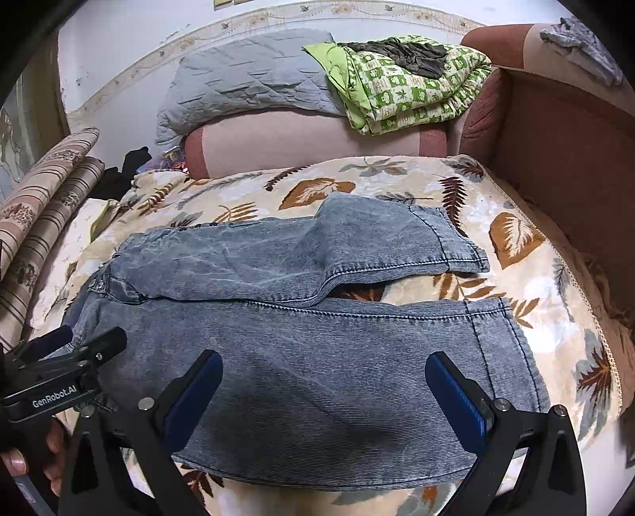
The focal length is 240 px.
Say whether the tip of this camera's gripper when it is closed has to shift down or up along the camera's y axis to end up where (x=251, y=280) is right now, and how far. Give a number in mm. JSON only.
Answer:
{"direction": "up", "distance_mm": 36}

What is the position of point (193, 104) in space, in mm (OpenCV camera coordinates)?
(-356, -487, 481)

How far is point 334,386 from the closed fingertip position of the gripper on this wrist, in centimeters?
7.9

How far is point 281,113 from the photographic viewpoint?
53.3cm

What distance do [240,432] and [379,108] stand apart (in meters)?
0.61

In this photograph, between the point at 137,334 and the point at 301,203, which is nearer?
the point at 137,334

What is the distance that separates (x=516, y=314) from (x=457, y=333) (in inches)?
3.73

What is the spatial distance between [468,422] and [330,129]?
2.129 ft

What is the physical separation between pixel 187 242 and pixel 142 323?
0.467ft

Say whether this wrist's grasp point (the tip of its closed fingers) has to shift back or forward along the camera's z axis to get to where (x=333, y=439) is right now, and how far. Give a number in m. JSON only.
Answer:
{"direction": "forward", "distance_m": 0.025}

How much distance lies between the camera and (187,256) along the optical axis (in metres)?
0.30

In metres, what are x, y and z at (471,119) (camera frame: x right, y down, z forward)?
(0.418, -0.448, 0.476)

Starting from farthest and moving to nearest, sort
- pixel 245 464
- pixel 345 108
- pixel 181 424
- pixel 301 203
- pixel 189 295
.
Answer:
pixel 345 108 → pixel 301 203 → pixel 189 295 → pixel 245 464 → pixel 181 424

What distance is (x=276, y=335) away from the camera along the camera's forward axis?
22.7 cm

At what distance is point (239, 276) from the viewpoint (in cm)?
28.5

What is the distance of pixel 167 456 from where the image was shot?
0.04 metres

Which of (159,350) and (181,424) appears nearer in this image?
(181,424)

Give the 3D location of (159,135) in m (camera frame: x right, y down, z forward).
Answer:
(-0.496, -0.440, 0.527)

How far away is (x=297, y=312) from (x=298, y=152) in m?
0.50

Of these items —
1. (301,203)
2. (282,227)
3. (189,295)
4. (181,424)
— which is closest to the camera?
(181,424)

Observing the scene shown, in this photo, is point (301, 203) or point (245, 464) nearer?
point (245, 464)

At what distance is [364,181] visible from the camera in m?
0.46

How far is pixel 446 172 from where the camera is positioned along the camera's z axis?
0.47 m

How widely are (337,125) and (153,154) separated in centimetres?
81.5

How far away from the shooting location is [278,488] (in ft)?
0.42

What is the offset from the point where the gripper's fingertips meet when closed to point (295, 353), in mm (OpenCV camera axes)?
(-24, 30, 83)

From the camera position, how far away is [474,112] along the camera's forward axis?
459mm
